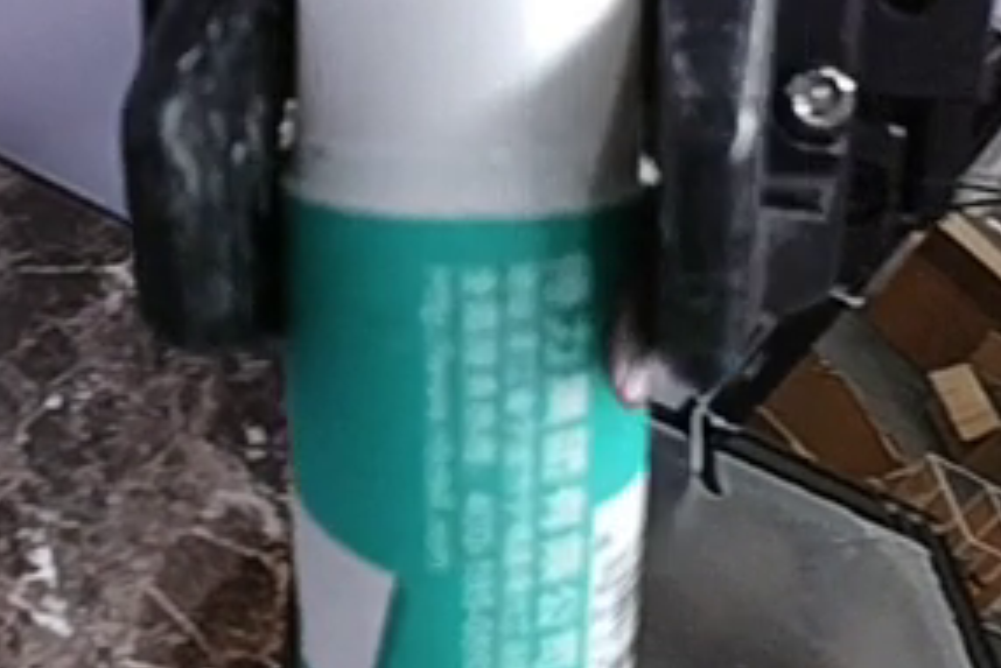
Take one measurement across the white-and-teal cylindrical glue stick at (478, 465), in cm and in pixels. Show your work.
Actual size ~ 2.0 cm
Opposite edges: (295, 465), (645, 465)
Apparent size = 645 - 295 = 350 px
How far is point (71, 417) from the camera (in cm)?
53.6
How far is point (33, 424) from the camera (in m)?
0.518
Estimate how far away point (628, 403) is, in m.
0.067
